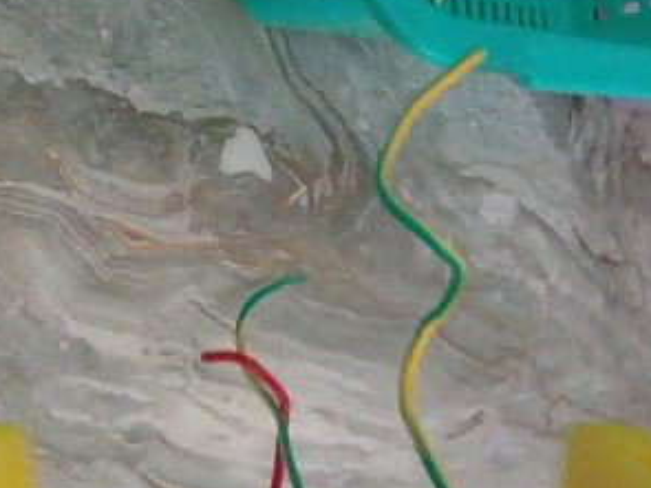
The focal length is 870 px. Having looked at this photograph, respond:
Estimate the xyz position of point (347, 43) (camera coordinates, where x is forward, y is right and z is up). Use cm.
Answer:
(33.3, 0.8, 7.8)

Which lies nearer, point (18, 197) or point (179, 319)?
point (18, 197)

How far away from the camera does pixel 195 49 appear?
288 millimetres

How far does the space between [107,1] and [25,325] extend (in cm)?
10.4

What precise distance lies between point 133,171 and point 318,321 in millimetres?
90

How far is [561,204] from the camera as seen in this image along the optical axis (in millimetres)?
413

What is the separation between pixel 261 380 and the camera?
0.985 ft

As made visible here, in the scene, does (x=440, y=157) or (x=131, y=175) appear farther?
(x=440, y=157)

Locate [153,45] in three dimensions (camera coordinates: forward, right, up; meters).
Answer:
(0.278, -0.057, 0.065)

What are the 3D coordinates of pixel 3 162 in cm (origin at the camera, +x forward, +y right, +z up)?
(24.7, -9.4, 2.4)

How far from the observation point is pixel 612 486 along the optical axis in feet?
0.272

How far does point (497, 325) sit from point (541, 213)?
60mm

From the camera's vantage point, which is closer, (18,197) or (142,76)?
(18,197)

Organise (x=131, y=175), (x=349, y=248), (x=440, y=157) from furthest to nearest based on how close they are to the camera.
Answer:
(x=440, y=157)
(x=349, y=248)
(x=131, y=175)

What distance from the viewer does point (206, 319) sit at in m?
0.288

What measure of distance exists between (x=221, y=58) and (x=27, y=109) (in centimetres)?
7.3

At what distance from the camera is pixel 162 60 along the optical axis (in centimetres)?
28.0

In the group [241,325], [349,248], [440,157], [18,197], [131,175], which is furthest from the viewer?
[440,157]

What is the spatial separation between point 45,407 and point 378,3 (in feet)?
0.491

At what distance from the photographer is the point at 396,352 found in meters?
0.341

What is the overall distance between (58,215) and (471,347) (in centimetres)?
18.6

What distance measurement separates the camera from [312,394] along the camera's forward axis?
1.033 ft

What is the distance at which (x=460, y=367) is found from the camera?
1.191 feet
